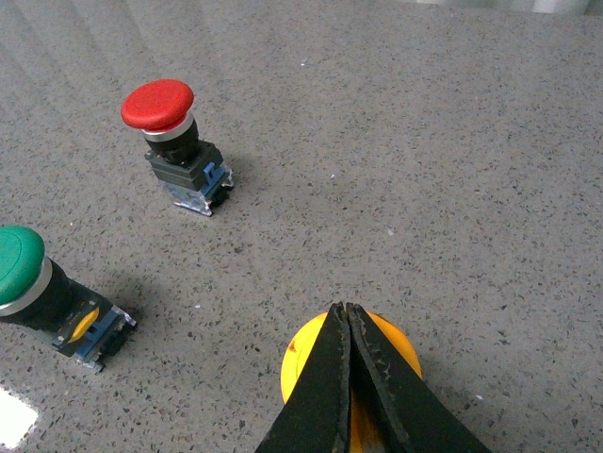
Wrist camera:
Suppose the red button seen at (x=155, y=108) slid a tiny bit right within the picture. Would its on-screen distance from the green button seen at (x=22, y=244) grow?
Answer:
yes
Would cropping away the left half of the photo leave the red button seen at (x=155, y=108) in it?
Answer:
no
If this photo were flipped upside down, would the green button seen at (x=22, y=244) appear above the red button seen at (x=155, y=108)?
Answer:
yes
